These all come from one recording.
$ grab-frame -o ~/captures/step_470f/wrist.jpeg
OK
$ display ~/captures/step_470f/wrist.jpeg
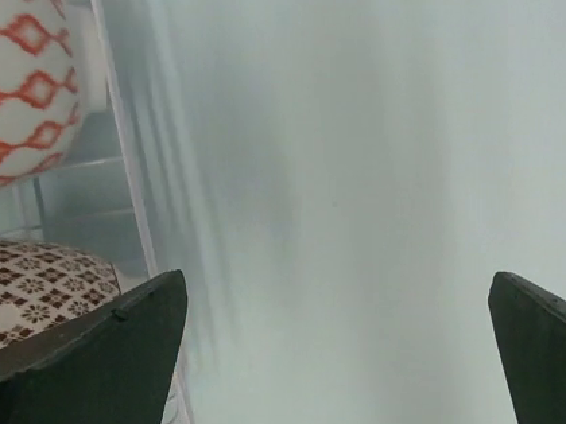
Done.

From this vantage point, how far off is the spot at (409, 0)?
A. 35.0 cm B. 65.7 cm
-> A
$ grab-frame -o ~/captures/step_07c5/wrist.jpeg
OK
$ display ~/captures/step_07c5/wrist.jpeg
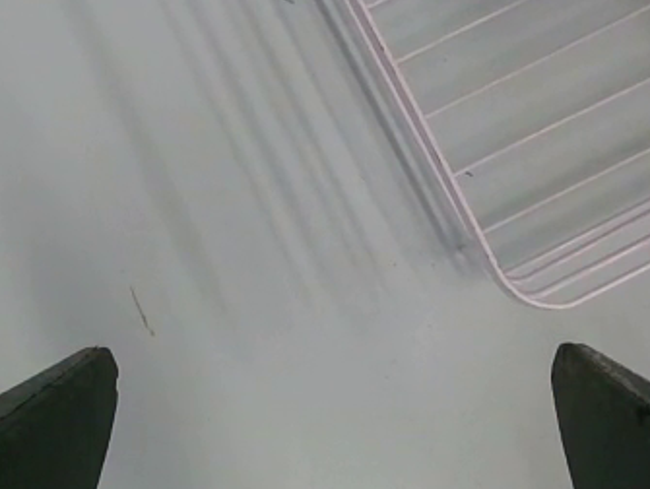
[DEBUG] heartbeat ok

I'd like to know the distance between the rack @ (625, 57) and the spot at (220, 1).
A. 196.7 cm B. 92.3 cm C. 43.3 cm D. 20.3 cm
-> D
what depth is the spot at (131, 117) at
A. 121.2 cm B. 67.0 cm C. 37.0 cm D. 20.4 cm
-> C
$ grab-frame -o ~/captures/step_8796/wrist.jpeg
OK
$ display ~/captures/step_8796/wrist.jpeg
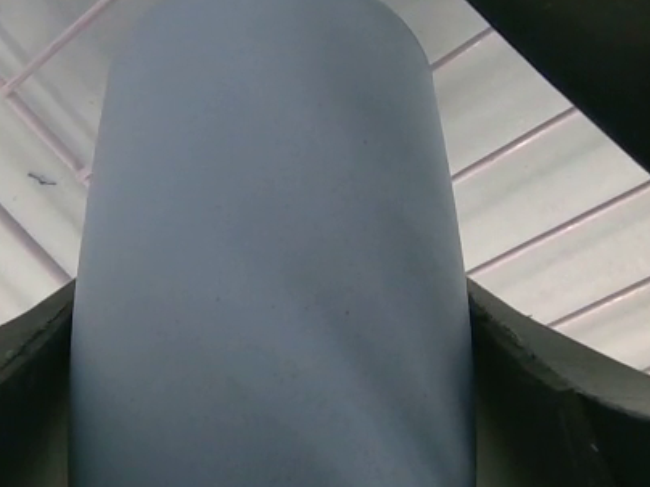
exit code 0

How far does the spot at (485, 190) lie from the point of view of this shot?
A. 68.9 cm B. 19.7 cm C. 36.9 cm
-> B
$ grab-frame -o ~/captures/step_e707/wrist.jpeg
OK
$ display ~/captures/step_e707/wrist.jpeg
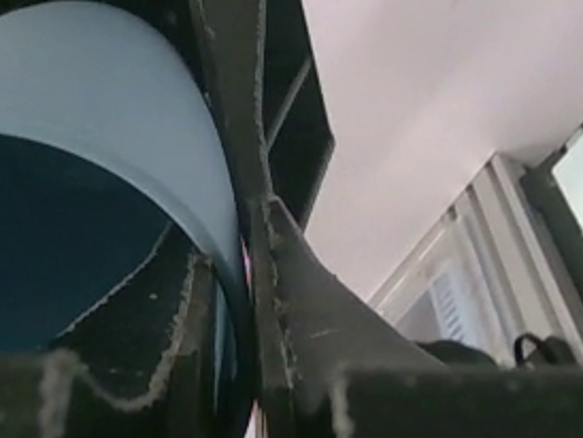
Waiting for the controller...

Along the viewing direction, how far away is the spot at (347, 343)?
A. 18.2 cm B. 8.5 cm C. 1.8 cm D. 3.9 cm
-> B
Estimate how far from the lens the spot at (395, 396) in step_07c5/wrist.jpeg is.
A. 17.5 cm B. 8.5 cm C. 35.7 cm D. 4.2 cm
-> C
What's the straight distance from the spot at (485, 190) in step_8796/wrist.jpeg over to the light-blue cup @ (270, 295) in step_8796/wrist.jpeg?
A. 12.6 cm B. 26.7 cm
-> A
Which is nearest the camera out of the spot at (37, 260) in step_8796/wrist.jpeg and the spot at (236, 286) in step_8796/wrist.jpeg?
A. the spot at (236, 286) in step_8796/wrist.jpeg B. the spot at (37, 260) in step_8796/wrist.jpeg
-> A
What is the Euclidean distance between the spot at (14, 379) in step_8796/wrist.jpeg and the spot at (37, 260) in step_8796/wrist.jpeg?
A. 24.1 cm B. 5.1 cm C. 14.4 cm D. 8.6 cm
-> C
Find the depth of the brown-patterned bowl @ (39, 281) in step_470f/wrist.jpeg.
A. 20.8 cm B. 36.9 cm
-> A
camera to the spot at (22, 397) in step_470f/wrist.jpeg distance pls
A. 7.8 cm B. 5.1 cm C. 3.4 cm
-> A
